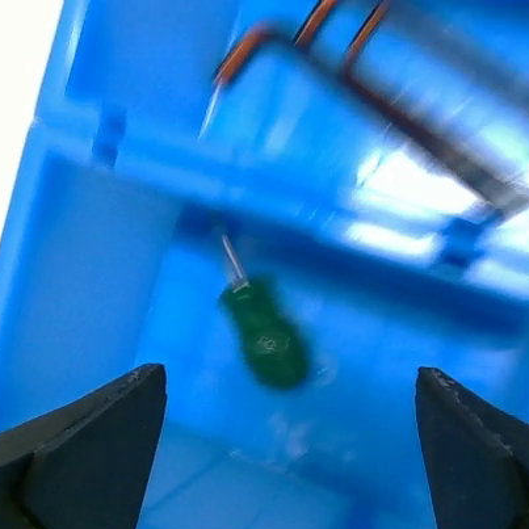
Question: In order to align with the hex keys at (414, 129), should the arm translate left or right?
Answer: right

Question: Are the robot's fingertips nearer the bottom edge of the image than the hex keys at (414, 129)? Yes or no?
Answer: Yes.

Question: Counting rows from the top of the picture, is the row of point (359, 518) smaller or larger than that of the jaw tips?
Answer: Larger.

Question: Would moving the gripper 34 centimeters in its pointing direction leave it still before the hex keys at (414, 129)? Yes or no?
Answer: No.

